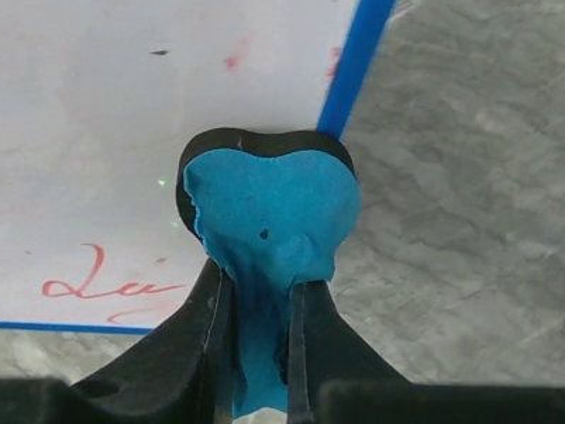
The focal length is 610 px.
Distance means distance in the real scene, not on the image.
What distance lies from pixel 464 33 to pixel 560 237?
0.078 m

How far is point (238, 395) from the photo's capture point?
12.4 cm

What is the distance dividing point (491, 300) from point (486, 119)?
0.219 feet

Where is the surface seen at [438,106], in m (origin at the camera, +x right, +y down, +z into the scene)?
(0.054, -0.036, 0.209)

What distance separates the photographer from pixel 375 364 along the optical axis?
0.086 metres

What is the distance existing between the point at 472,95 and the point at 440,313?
0.267 feet

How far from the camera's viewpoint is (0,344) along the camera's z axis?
280 millimetres

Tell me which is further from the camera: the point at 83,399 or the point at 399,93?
the point at 399,93

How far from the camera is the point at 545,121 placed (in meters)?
0.202

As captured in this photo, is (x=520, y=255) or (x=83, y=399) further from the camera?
(x=520, y=255)

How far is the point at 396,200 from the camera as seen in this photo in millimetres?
221

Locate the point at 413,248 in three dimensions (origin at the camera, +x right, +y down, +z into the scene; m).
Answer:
(0.048, 0.013, 0.224)

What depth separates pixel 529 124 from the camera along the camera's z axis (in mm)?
204

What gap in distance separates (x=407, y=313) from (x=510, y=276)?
0.040 meters

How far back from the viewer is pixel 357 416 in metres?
0.034

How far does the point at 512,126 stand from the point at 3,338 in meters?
0.234

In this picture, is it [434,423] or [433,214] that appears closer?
[434,423]

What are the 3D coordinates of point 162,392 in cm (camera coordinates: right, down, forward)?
(-1.4, 2.1, 7.4)

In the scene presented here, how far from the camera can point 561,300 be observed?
21.7 cm

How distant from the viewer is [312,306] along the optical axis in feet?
0.367

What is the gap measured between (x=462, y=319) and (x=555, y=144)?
0.072 metres
